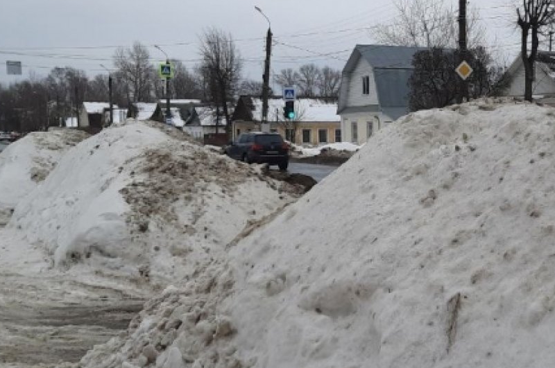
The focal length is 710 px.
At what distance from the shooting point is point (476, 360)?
9.52 feet

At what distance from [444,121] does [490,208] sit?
183 cm

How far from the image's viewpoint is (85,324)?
6.90m

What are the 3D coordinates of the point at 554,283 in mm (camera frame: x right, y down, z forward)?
(1189, 426, 3040)

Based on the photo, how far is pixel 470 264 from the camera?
344cm

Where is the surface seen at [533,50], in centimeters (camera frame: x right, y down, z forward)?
(981, -509, 2745)

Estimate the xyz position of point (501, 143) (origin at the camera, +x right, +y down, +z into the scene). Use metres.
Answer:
(1.40, -0.25, 4.45)

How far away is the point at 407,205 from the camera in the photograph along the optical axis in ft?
14.3

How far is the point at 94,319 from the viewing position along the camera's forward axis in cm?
710

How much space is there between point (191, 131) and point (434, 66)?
45.9 m

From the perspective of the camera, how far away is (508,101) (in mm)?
5946

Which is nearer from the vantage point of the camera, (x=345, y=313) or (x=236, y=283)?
(x=345, y=313)

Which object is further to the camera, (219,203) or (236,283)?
(219,203)

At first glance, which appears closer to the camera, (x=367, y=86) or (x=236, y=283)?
(x=236, y=283)

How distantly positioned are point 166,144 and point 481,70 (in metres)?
19.2

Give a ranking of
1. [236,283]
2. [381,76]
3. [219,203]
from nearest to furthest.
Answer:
[236,283] < [219,203] < [381,76]

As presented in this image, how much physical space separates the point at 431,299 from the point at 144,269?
5.81 metres

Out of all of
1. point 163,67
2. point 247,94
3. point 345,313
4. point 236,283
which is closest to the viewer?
point 345,313

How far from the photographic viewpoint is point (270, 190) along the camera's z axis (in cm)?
1128

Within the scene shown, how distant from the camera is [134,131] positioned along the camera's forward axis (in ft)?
44.4

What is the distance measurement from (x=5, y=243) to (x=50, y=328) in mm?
4763

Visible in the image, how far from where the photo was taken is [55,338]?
21.1 ft

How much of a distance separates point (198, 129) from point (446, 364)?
2777 inches
